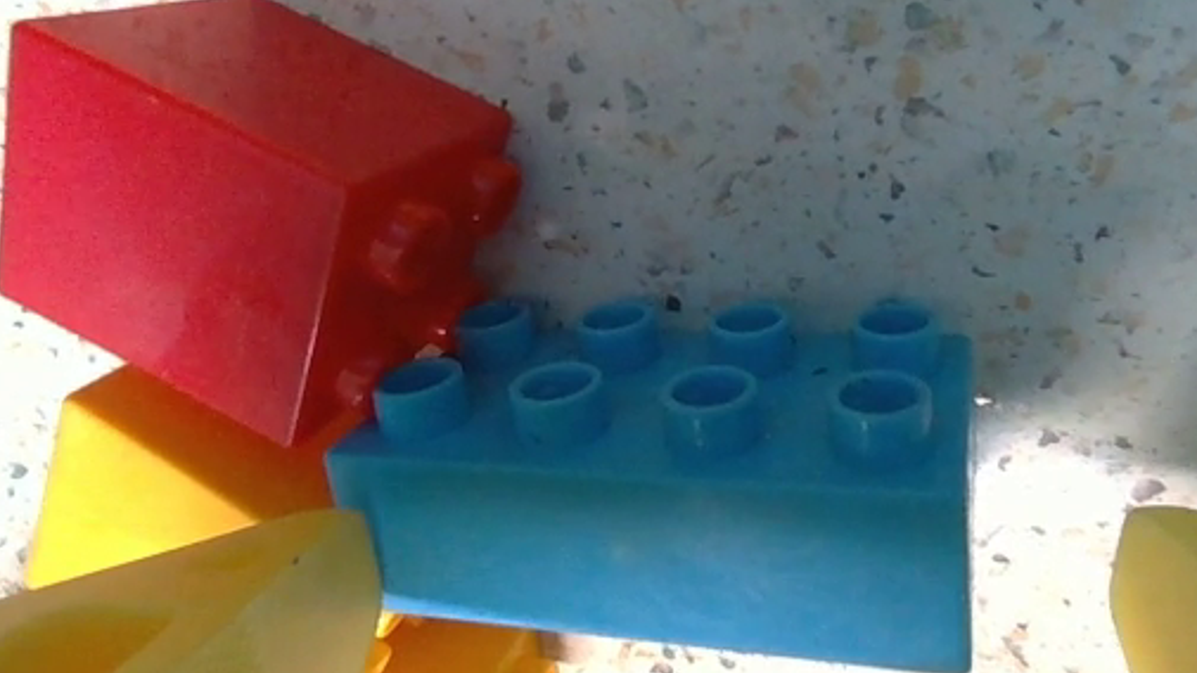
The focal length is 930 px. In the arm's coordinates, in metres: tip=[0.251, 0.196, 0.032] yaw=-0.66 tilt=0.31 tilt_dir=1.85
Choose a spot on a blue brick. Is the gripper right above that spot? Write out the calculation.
Blue brick: pixel (679, 510)
Spot straight below the gripper: (742, 555)
Error right in the picture ≈ -0.004 m
Error up in the picture ≈ 0.010 m
Picture right, in the arm's axes = (cos(yaw), sin(yaw)) = (cos(-0.66), sin(-0.66)) = (0.790, -0.613)
Picture up, in the arm's axes = (-sin(yaw), cos(yaw)) = (0.613, 0.790)
Move = error right × picture right + error up × picture up = -0.004 × (0.790, -0.613) + 0.010 × (0.613, 0.790) = (0.003, 0.010) m
New position = tip + move = (0.251, 0.196) + (0.003, 0.010) = (0.254, 0.206) m
Length of the move = √(0.003² + 0.010²) = 0.010 m
Lined up (within 0.02 m)? 0.010 < 0.02, so yes
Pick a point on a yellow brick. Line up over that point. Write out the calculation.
Yellow brick: pixel (145, 486)
Spot straight below the gripper: (742, 555)
Error right in the picture ≈ -0.066 m
Error up in the picture ≈ 0.003 m
Picture right, in the arm's axes = (cos(yaw), sin(yaw)) = (cos(-0.66), sin(-0.66)) = (0.790, -0.613)
Picture up, in the arm's axes = (-sin(yaw), cos(yaw)) = (0.613, 0.790)
Move = error right × picture right + error up × picture up = -0.066 × (0.790, -0.613) + 0.003 × (0.613, 0.790) = (-0.050, 0.043) m
New position = tip + move = (0.251, 0.196) + (-0.050, 0.043) = (0.201, 0.239) m
Length of the move = √((-0.050)² + 0.043²) = 0.066 m
Lined up before moving (within 0.02 m)? 0.066 ≥ 0.02, so no
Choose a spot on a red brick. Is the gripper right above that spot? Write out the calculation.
Red brick: pixel (240, 202)
Spot straight below the gripper: (742, 555)
Error right in the picture ≈ -0.046 m
Error up in the picture ≈ 0.036 m
Picture right, in the arm's axes = (cos(yaw), sin(yaw)) = (cos(-0.66), sin(-0.66)) = (0.790, -0.613)
Picture up, in the arm's axes = (-sin(yaw), cos(yaw)) = (0.613, 0.790)
Move = error right × picture right + error up × picture up = -0.046 × (0.790, -0.613) + 0.036 × (0.613, 0.790) = (-0.014, 0.057) m
New position = tip + move = (0.251, 0.196) + (-0.014, 0.057) = (0.237, 0.253) m
Length of the move = √((-0.014)² + 0.057²) = 0.059 m
Lined up (within 0.02 m)? 0.059 ≥ 0.02, so no
